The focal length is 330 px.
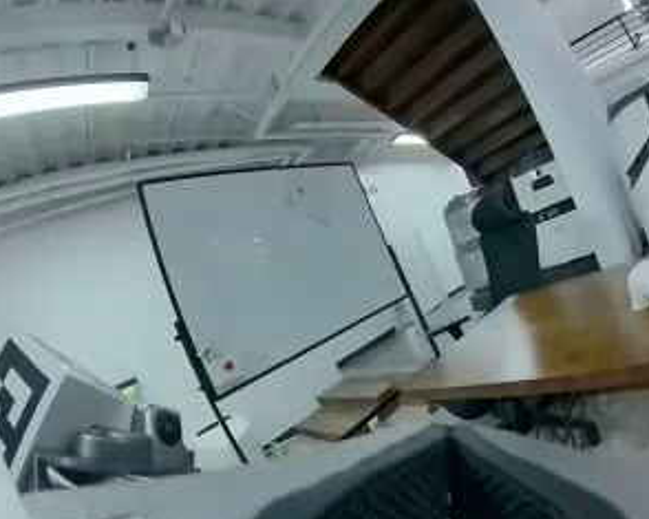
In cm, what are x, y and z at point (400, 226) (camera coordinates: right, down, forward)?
(95.6, -43.2, 421.8)

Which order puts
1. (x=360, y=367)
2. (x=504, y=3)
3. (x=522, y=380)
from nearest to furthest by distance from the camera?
(x=522, y=380) → (x=504, y=3) → (x=360, y=367)

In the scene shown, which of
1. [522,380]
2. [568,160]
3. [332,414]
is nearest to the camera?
[522,380]

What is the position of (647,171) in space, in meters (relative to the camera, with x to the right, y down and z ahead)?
(1.493, -0.455, 1.052)

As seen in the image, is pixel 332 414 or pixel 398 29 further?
pixel 332 414

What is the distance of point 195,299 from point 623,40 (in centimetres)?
770.9

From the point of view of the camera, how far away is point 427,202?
15.206 ft

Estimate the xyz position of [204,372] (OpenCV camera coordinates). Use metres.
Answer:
(-0.445, 0.393, 1.220)

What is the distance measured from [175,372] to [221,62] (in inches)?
93.08

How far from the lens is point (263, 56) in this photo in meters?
2.411

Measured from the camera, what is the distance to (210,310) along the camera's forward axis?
52.38 inches

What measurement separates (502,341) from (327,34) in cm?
222.1

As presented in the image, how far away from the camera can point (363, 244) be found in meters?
1.848

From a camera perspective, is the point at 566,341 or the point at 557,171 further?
the point at 557,171

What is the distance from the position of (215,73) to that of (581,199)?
2.591 meters

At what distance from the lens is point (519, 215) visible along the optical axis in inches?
42.62

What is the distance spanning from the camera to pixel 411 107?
281.2cm

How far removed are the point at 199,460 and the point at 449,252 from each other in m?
3.858

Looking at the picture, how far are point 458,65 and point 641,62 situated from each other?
16.693 feet

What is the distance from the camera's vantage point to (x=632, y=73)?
3.851 meters

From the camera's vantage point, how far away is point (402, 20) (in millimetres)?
2087

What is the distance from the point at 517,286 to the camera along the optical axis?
1178 millimetres
